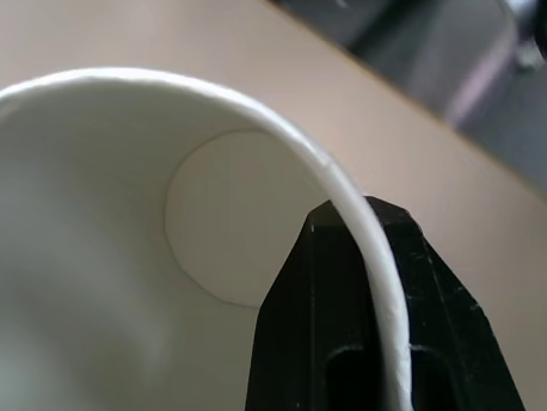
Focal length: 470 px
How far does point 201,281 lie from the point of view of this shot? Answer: 13.0 centimetres
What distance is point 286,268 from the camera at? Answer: 6.8 centimetres
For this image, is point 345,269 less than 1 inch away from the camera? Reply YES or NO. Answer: NO
